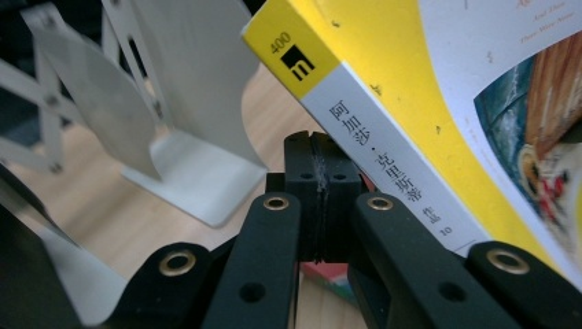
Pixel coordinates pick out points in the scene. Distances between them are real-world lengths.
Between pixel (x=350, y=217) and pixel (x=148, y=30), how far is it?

0.271 m

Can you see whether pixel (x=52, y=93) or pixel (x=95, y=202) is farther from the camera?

pixel (x=95, y=202)

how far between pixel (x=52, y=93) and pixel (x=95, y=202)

0.105 m

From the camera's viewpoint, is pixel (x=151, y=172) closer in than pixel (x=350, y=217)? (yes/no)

no

